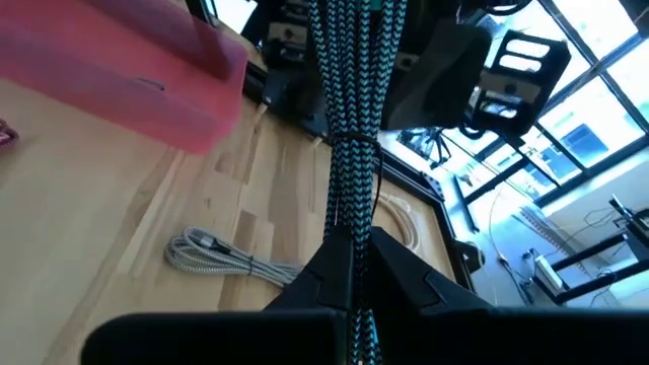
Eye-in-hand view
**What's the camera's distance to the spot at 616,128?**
Maybe 12.2ft.

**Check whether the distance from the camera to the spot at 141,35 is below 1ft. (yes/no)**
no

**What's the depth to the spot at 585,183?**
12.8ft or so.

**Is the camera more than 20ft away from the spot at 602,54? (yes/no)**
no

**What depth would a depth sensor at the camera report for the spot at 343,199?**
Approximately 0.3ft.

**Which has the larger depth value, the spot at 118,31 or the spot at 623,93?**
The spot at 623,93 is the more distant one.

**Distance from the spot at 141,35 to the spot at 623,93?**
The distance is about 15.4ft.

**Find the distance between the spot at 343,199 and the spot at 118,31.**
Roughly 1.5ft in a straight line.

